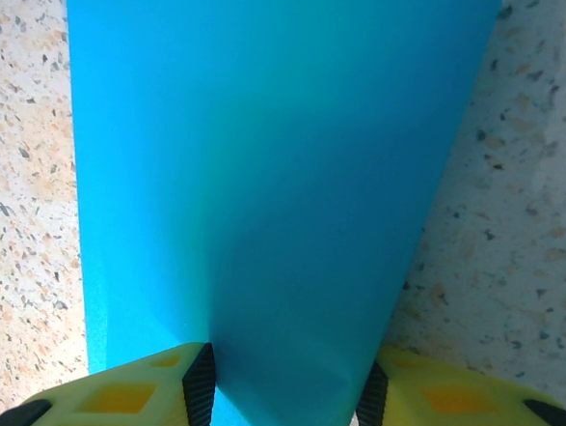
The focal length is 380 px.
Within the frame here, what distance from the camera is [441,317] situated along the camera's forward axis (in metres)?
0.081

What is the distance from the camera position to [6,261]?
0.452 ft

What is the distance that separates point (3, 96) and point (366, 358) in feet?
0.415

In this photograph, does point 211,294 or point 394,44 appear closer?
point 394,44

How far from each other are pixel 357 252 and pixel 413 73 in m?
0.035

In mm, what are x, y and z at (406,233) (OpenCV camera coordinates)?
(24, 4, 73)

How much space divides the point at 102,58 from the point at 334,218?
70mm

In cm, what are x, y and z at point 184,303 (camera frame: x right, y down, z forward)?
(-2.7, 2.5, 10.4)

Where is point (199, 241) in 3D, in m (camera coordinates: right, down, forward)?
(-0.021, 0.007, 0.095)

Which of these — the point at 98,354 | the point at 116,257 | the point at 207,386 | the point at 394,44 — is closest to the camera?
the point at 394,44

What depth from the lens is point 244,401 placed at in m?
0.102

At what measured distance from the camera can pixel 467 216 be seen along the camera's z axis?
7.4 centimetres

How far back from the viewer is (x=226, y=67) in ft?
0.262

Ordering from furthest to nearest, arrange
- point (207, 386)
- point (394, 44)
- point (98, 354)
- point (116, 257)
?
point (98, 354) > point (116, 257) > point (207, 386) > point (394, 44)

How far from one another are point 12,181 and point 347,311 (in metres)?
0.116

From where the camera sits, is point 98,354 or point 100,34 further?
point 98,354

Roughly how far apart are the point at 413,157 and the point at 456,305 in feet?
0.111

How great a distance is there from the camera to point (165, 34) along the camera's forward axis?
0.275ft

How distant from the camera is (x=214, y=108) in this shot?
0.084 metres

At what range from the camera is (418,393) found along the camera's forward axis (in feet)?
0.214

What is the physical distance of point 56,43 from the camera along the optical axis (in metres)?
0.099

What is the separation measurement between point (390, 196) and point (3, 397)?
0.201 meters

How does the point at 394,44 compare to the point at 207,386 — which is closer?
the point at 394,44
